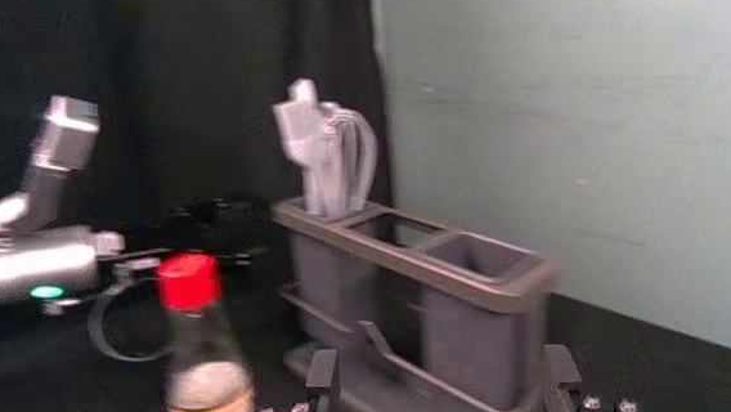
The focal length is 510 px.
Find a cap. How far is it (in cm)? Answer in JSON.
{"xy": [188, 276], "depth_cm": 28.6}
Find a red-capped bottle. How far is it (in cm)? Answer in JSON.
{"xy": [210, 394], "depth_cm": 30.6}
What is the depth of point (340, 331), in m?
0.414
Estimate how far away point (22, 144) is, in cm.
75.0
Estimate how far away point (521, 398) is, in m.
0.319
